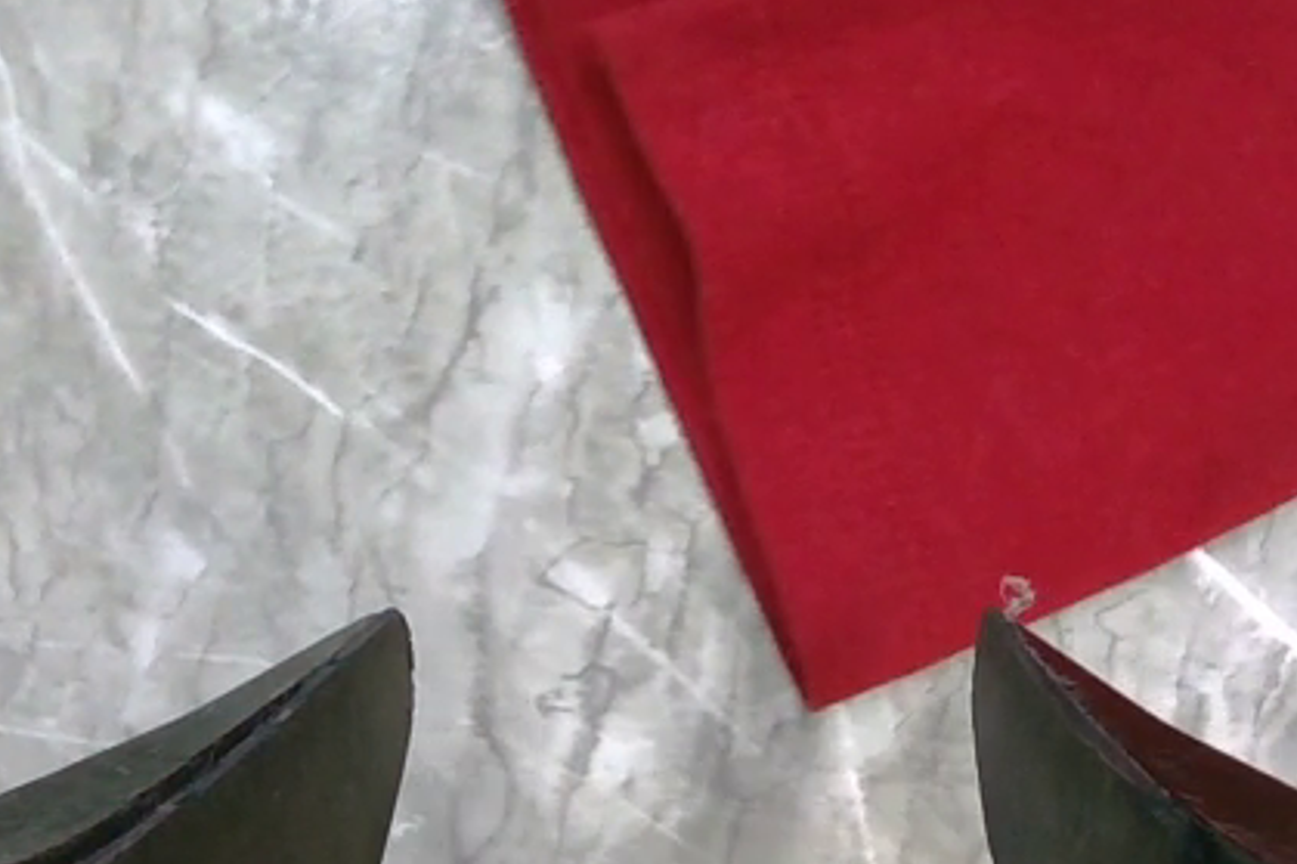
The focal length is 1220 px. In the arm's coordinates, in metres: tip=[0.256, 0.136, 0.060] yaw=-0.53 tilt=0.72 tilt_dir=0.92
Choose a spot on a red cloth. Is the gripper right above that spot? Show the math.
Red cloth: pixel (1084, 147)
Spot straight below the gripper: (665, 555)
Error right in the image ≈ 0.067 m
Error up in the image ≈ 0.064 m
Image right, in the arm's axes = (cos(yaw), sin(yaw)) = (cos(-0.53), sin(-0.53)) = (0.863, -0.506)
Image up, in the arm's axes = (-sin(yaw), cos(yaw)) = (0.506, 0.863)
Move = error right * image right + error up * image up = 0.067 * (0.863, -0.506) + 0.064 * (0.506, 0.863) = (0.090, 0.021) m
New position = tip + move = (0.256, 0.136) + (0.090, 0.021) = (0.346, 0.157) m
Length of the move = sqrt(0.090^2 + 0.021^2) = 0.092 m
Lined up (within 0.02 m)? 0.092 >= 0.02, so no
